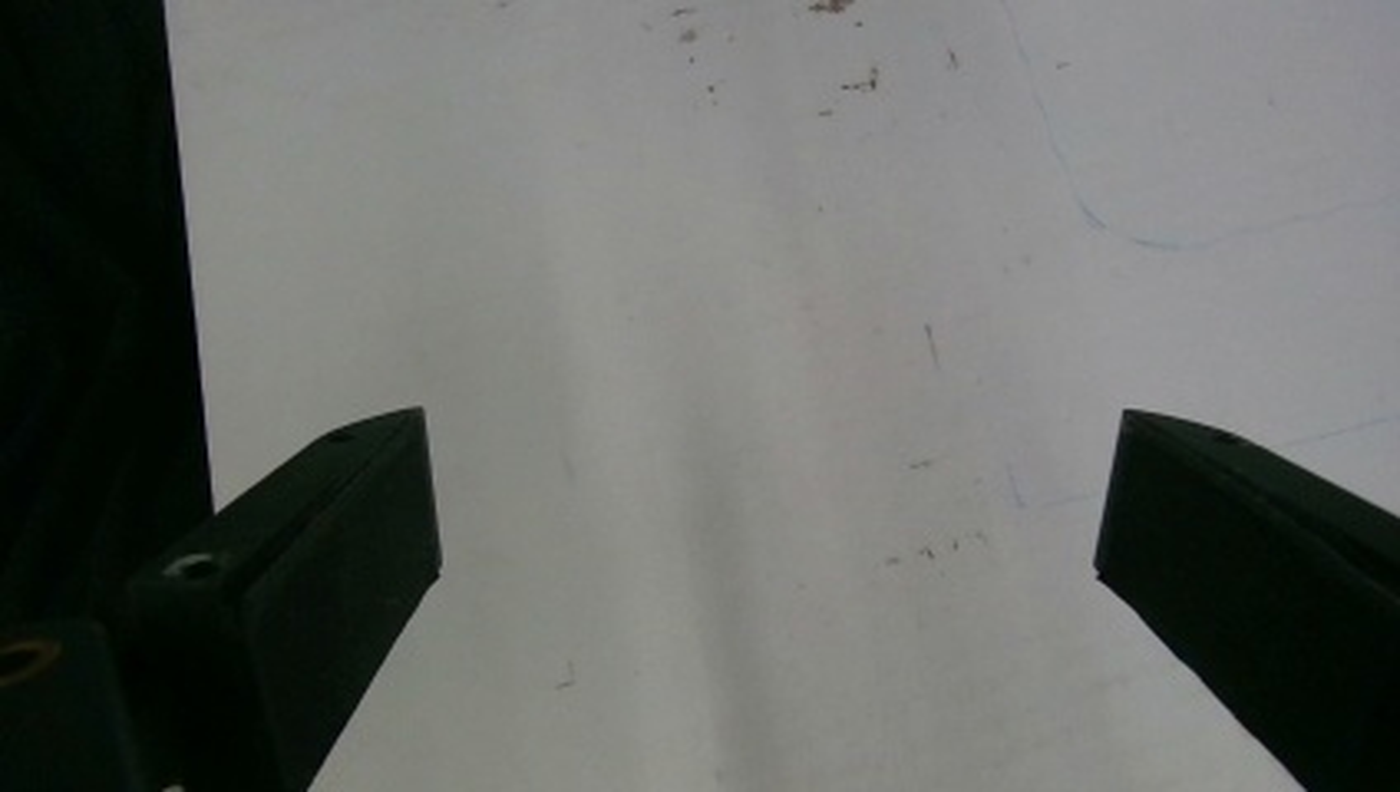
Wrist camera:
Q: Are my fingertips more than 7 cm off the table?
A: Yes.
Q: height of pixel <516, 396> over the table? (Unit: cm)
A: About 0.0 cm.
